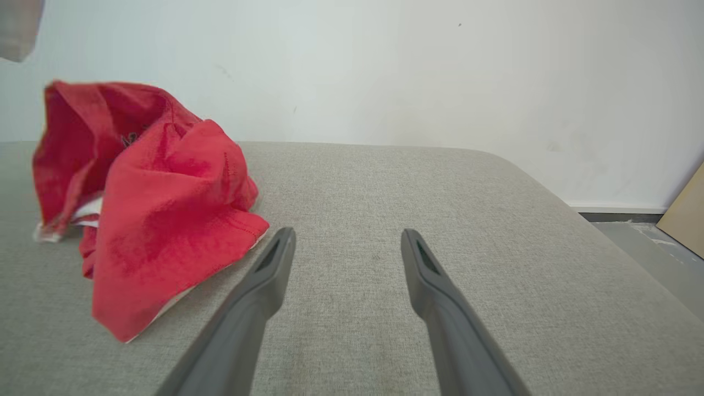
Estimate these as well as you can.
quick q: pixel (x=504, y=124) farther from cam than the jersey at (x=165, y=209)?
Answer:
Yep
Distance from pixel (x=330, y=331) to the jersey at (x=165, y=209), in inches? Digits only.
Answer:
5.0
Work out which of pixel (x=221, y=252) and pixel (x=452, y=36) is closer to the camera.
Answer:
pixel (x=221, y=252)
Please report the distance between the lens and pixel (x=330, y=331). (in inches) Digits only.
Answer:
6.7
